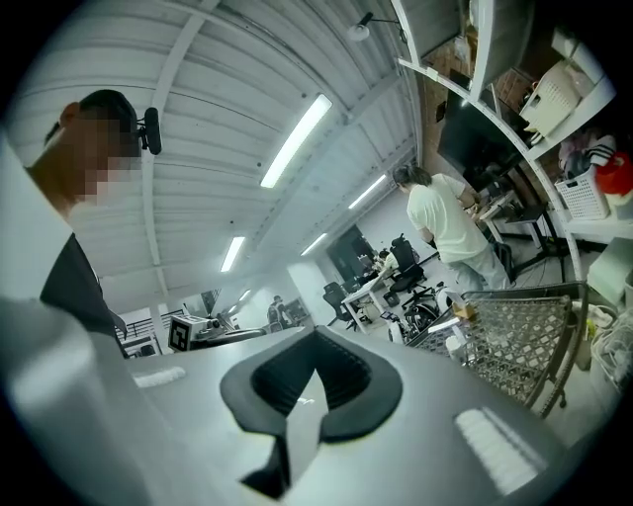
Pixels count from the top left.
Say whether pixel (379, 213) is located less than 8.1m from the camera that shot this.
Yes.
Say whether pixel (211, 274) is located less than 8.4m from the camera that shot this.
Yes.
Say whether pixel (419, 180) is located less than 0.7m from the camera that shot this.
No.
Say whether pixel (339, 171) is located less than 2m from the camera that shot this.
No.
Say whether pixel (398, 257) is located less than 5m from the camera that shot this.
Yes.
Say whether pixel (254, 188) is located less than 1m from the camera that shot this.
No.
